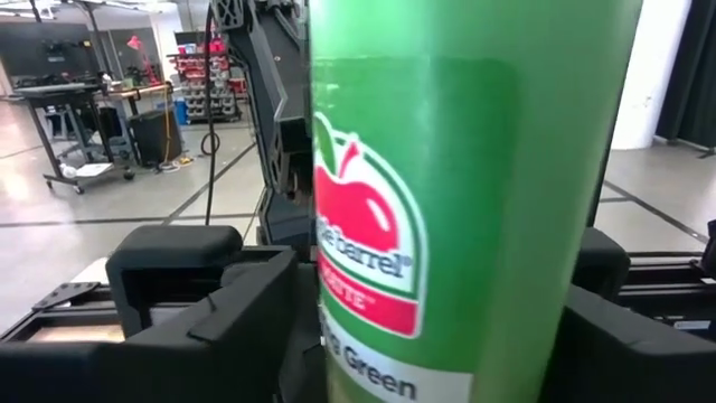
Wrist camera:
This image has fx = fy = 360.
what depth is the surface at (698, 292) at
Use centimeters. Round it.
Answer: 48cm.
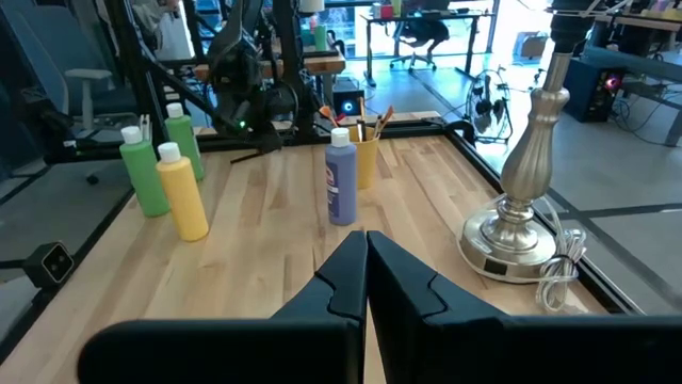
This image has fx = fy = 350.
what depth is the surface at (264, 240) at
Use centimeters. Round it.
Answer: 57cm.
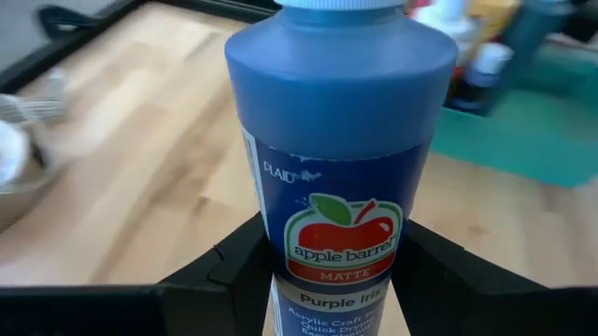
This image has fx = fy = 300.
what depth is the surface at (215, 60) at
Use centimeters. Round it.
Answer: 43cm.
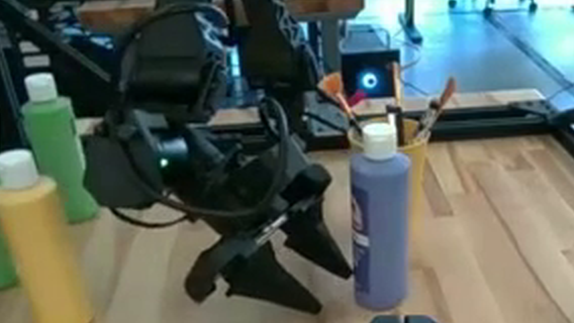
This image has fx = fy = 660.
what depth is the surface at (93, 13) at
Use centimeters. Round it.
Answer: 171cm.
